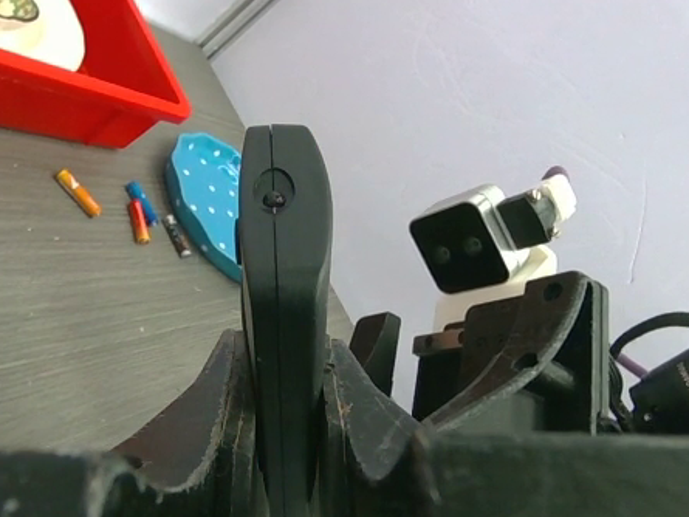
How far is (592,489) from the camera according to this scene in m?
0.034

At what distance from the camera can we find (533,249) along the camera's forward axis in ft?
0.907

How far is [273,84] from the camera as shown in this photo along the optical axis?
87.3 cm

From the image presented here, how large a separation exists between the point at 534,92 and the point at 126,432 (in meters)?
0.605

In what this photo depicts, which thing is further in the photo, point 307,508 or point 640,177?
point 640,177

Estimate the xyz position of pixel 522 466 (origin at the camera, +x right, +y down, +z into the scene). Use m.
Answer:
(0.010, 0.012, 0.034)

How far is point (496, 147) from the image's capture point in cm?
76.3

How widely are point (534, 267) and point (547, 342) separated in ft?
0.261

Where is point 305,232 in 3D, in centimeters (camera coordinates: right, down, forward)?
(-0.6, -0.4, 8.7)

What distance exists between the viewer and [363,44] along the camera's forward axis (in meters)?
0.824

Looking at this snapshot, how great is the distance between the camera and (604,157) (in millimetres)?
721

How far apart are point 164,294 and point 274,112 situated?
1.467 feet

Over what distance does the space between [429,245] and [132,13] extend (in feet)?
1.359

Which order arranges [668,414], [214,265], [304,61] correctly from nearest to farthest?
[668,414]
[214,265]
[304,61]

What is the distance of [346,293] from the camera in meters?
0.826

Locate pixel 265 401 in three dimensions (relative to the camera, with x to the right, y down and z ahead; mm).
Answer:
(-13, 24, 101)

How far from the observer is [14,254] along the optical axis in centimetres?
38.5

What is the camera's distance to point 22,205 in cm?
41.5

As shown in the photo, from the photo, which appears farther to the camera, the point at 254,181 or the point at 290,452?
the point at 290,452

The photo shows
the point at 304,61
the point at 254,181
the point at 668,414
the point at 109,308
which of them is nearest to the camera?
the point at 254,181

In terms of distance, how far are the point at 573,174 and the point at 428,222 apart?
1.662 feet

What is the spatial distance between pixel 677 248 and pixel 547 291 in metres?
0.561
